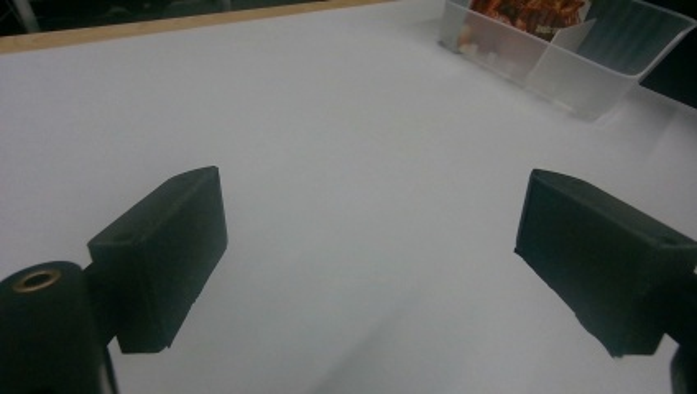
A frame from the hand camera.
> When you look at this photo, can you tell me which of the two, the bin seen at (567, 56) or pixel (648, 212), is positioned farther away from the camera that took it?
The bin seen at (567, 56) lies farther out.
> Guess how far pixel (380, 105) is from the lens.
Somewhere near 32.0 centimetres.
> What's the camera's distance to pixel (510, 109)?
About 36.1 centimetres.
